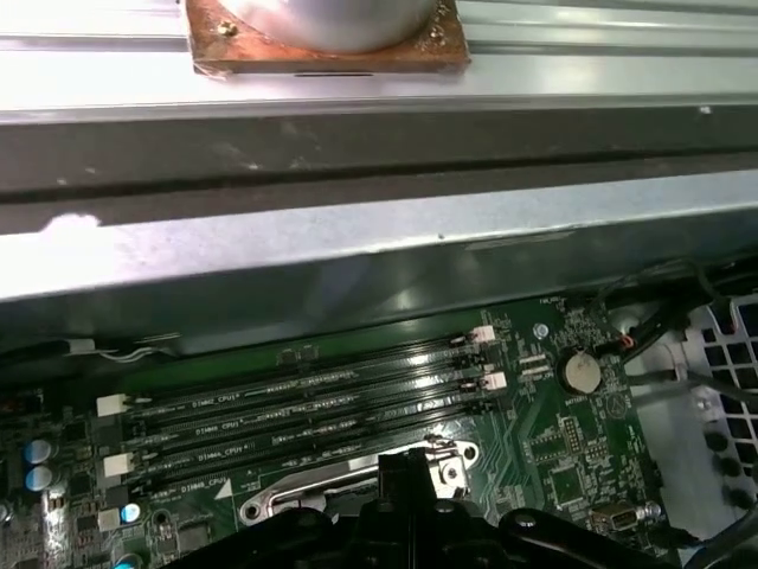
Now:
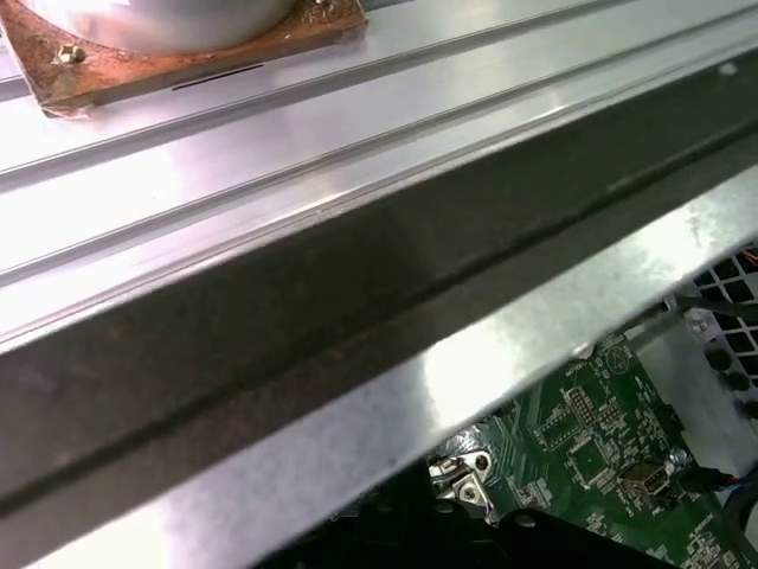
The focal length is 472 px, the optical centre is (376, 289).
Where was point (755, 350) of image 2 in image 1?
[752, 438]
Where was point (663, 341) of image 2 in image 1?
[665, 408]
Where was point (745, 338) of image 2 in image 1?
[745, 425]
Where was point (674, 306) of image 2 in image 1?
[684, 378]
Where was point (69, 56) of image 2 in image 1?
[225, 29]
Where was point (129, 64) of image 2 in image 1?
[269, 47]
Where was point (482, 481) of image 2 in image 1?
[466, 468]
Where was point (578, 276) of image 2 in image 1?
[570, 190]
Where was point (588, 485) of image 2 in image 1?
[560, 506]
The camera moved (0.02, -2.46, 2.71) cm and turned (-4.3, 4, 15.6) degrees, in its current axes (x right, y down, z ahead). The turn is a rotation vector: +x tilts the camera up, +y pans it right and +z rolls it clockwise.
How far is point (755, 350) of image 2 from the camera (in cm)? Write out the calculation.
Same point in image 1: (752, 438)
Lens distortion: small
Without the rotation = (752, 438) rotated by (4.3, -4, -15.6) degrees = (716, 299)
Shift in y = 299 - 350 = -51 px
Pixels from centre = 299 - 289 = 10 px
Depth = (focal length · move down - pixels from centre · move ahead) / shift = (472 · (-2.46) - 10 · 2.71) / (-51) = (-1161.12 - 27.1) / (-51) = -1188.22 / (-51) = 23.3 cm
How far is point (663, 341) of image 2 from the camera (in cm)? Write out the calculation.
Same point in image 1: (665, 408)
Lens distortion: small
Without the rotation = (665, 408) rotated by (4.3, -4, -15.6) degrees = (635, 294)
Shift in y = 294 - 341 = -47 px
Pixels from centre = 294 - 289 = 5 px
Depth = (focal length · move down - pixels from centre · move ahead) / shift = (472 · (-2.46) - 5 · 2.71) / (-47) = (-1161.12 - 13.55) / (-47) = -1174.67 / (-47) = 25.0 cm
